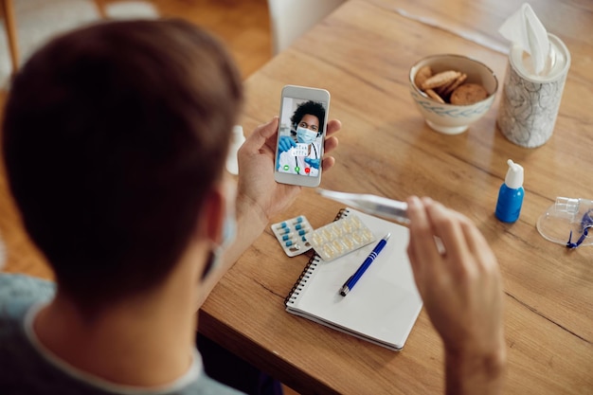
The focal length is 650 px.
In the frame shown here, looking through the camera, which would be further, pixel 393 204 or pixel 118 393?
pixel 393 204

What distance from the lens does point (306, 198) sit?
44.7 inches

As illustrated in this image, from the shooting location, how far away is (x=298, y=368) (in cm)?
90

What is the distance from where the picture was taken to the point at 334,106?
130 centimetres

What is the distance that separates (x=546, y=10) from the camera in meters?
1.50

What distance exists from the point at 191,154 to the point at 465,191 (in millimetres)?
734

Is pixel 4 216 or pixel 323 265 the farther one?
pixel 4 216

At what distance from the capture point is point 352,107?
1304mm

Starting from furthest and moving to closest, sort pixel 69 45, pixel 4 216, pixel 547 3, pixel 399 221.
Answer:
1. pixel 4 216
2. pixel 547 3
3. pixel 399 221
4. pixel 69 45

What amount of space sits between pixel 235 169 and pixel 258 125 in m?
0.12

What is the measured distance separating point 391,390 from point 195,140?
512 millimetres

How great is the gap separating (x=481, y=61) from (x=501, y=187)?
1.39 ft

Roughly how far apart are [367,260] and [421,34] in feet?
2.20

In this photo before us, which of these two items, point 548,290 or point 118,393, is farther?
point 548,290

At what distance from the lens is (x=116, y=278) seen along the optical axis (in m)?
0.54

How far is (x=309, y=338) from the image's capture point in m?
0.93

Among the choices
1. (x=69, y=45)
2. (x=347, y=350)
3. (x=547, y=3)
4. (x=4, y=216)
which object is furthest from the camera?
(x=4, y=216)

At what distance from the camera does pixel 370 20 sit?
4.96 feet

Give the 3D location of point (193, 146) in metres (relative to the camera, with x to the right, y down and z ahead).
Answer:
(-0.08, -0.04, 0.51)

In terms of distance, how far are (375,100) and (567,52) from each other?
37cm

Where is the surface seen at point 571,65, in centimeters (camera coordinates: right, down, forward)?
(58, -28, 137)

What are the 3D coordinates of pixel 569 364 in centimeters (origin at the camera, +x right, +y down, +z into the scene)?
(37, 23, 89)

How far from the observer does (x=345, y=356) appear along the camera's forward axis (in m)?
0.91
